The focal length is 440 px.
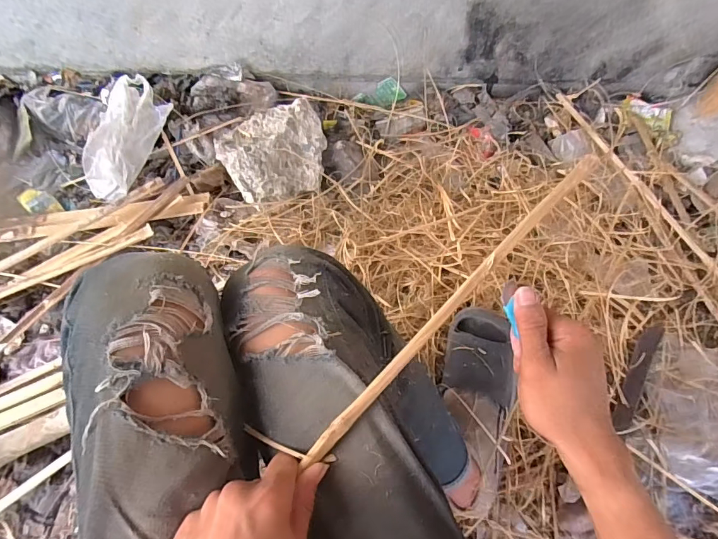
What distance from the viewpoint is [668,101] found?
1073 millimetres

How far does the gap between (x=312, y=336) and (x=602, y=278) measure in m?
0.704

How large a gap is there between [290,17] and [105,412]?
2.790 feet

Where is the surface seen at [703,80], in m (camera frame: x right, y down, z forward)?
(0.804, -0.440, 1.018)

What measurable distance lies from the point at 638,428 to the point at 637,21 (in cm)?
81.8

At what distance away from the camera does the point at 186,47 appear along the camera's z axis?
37.11 inches

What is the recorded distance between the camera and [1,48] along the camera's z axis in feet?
3.027

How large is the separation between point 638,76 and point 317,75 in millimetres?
757

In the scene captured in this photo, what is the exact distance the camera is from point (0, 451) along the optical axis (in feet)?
2.111

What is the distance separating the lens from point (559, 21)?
2.977ft

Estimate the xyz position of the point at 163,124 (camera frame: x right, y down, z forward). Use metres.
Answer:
(-0.401, -0.296, 0.894)

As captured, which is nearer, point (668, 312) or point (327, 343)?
point (327, 343)

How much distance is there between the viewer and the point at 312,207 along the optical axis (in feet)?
2.835

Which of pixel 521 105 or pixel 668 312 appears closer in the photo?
pixel 668 312

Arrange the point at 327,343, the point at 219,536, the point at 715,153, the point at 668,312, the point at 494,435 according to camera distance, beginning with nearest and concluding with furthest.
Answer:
the point at 219,536, the point at 327,343, the point at 494,435, the point at 668,312, the point at 715,153

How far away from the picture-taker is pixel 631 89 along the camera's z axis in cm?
106.1

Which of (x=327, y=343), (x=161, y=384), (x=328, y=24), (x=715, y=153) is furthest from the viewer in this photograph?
(x=715, y=153)

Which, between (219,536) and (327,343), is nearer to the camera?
(219,536)

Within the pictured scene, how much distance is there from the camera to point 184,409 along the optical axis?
12.66 inches

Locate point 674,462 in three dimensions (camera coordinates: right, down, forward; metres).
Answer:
(0.504, 0.309, 0.699)

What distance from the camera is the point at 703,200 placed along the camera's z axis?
3.083 feet

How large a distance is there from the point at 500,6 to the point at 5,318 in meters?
1.103

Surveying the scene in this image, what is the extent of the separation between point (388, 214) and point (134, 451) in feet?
2.228
